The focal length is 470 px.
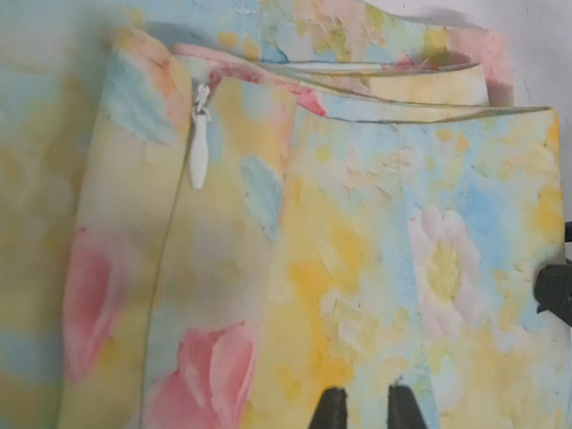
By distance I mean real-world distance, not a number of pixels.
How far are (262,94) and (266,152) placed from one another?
1.7 centimetres

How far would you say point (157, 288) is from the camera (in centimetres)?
13.2

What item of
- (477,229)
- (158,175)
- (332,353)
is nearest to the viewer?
(158,175)

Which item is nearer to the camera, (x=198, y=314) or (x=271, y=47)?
(x=198, y=314)

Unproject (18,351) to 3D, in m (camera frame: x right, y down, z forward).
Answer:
(-0.060, 0.028, 0.125)

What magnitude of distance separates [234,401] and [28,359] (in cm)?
5.1

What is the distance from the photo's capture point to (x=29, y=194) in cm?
12.4

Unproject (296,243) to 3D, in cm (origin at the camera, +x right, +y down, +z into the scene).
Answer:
(0.5, 0.8, 15.2)

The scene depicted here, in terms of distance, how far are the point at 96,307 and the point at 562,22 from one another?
1.067 feet

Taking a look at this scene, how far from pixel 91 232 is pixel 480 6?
0.728ft

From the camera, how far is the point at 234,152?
0.462 feet

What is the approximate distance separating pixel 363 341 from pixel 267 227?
5.2 centimetres

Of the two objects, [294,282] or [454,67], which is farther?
[454,67]

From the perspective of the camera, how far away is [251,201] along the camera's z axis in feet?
0.468

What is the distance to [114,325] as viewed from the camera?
5.10 inches

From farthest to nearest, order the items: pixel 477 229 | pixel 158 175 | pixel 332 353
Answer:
pixel 477 229
pixel 332 353
pixel 158 175

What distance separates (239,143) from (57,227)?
0.049 meters

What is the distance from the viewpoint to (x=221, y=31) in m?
0.153

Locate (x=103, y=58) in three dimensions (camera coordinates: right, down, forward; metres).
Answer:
(-0.049, -0.040, 0.133)

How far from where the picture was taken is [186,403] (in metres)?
0.136

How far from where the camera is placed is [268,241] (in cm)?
14.5

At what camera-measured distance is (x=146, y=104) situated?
130mm
